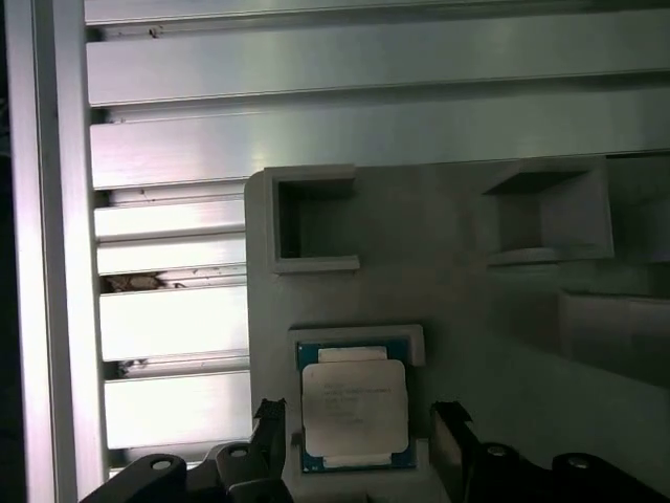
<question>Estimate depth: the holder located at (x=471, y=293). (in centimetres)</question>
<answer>18.8 cm</answer>
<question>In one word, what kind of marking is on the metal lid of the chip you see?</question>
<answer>Text</answer>
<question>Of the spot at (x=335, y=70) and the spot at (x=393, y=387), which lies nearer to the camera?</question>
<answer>the spot at (x=393, y=387)</answer>
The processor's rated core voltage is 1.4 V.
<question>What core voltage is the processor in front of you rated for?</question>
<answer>1.4 V</answer>
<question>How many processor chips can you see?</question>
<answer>You can see one processor chip.</answer>
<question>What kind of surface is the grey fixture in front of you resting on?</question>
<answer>A slotted metal surface</answer>
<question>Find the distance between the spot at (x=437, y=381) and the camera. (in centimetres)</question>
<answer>18.6 cm</answer>
